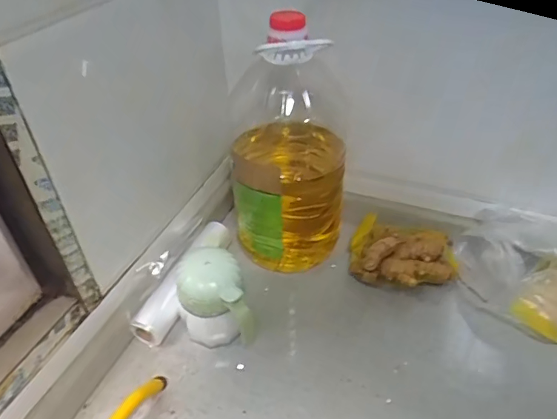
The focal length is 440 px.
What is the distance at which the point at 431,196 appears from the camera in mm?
675

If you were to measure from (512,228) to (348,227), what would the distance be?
0.260 metres

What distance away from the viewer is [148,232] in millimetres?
793

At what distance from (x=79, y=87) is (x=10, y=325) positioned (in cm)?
36.3

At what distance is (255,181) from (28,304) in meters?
0.295

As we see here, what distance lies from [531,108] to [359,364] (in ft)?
1.151

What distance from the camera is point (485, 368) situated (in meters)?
0.531

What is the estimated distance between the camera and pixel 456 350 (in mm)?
552

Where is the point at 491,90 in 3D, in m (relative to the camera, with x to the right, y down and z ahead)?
(0.202, -0.113, 0.415)

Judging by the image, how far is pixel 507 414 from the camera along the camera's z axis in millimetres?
490

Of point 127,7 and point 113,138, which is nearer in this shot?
point 127,7

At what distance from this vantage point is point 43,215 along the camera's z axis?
1.360ft

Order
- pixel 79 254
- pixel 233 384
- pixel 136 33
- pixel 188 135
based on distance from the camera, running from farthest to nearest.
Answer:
pixel 188 135
pixel 136 33
pixel 233 384
pixel 79 254

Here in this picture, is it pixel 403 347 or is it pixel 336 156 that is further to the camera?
pixel 336 156

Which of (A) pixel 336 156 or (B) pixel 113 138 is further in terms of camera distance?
(B) pixel 113 138

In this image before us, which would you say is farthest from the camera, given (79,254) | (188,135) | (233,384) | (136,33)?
(188,135)

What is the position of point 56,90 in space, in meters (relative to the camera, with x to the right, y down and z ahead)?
(-0.333, -0.179, 0.651)

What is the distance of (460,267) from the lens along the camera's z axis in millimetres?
633

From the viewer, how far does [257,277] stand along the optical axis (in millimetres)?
689

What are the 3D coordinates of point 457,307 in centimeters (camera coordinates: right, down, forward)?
(24.0, 13.1, 58.9)

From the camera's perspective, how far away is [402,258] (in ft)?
2.055

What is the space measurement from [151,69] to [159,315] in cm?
33.7

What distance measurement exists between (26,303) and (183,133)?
12.95 inches
